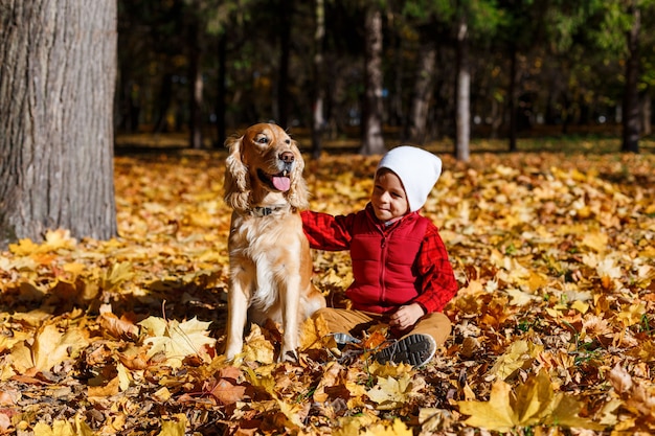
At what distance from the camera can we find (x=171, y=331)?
3342mm

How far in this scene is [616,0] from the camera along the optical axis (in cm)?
1486

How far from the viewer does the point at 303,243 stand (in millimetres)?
3322

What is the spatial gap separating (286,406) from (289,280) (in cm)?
86

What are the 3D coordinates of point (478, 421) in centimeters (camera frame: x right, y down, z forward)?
(54, 73, 221)

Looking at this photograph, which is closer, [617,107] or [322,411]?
[322,411]

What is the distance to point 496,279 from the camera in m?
4.39

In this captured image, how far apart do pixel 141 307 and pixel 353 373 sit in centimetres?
197

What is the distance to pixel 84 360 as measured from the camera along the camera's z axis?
128 inches

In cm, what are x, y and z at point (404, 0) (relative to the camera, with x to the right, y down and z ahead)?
(184, -522, 1473)

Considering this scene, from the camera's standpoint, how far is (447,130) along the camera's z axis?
3638cm

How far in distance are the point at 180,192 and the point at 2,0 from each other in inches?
188

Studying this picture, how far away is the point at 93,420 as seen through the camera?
104 inches

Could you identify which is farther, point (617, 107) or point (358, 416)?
point (617, 107)

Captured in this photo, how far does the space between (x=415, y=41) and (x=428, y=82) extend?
4.59m

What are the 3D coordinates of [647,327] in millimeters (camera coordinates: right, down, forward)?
(1709, 588, 3285)

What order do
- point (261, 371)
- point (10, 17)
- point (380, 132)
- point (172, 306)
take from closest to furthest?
point (261, 371)
point (172, 306)
point (10, 17)
point (380, 132)

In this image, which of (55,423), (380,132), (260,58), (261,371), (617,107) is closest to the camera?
(55,423)

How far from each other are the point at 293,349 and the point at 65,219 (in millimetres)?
3364

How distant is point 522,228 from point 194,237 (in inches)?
130

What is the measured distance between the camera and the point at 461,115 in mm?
13992

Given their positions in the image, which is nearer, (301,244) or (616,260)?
(301,244)

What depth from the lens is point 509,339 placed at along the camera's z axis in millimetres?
3305
